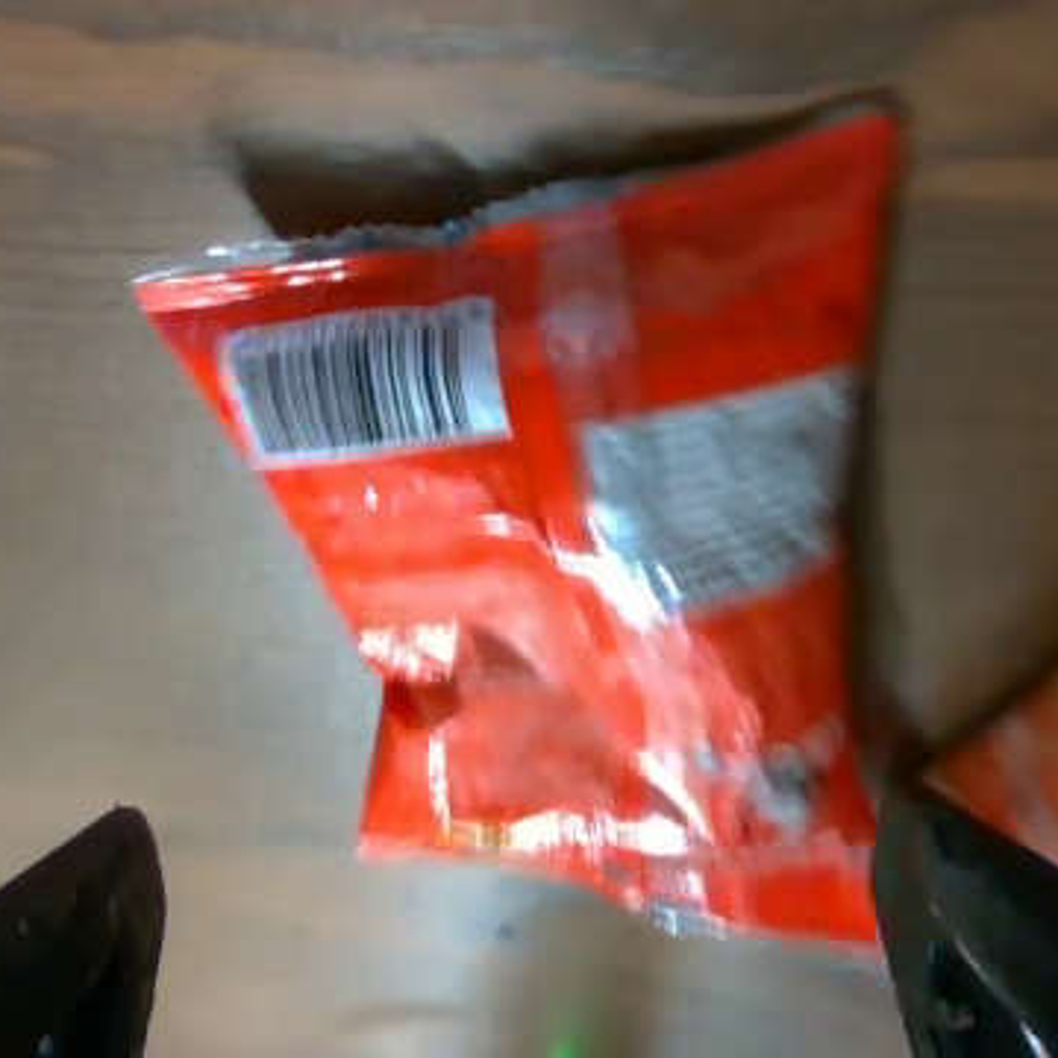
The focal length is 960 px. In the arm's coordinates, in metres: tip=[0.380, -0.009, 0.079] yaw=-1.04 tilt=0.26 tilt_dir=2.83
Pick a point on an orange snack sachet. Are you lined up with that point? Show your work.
Orange snack sachet: at (536, 386)
Where the gripper would land: (567, 545)
Error right in the image ≈ -0.006 m
Error up in the image ≈ 0.024 m
Image right, in the arm's axes = (cos(yaw), sin(yaw)) = (cos(-1.04), sin(-1.04)) = (0.506, -0.862)
Image up, in the arm's axes = (-sin(yaw), cos(yaw)) = (0.862, 0.506)
Move = error right · image right + error up · image up = -0.006 · (0.506, -0.862) + 0.024 · (0.862, 0.506) = (0.018, 0.017) m
New position = tip + move = (0.380, -0.009) + (0.018, 0.017) = (0.398, 0.008) m
Distance to move = √(0.018² + 0.017²) = 0.025 m
Lined up (within 0.02 m)? 0.025 ≥ 0.02, so no
